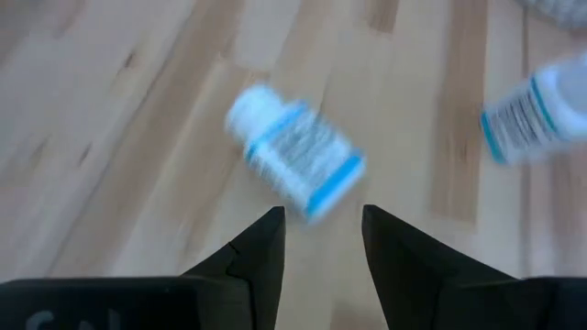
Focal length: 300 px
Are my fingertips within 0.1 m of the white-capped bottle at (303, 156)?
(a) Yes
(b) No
a
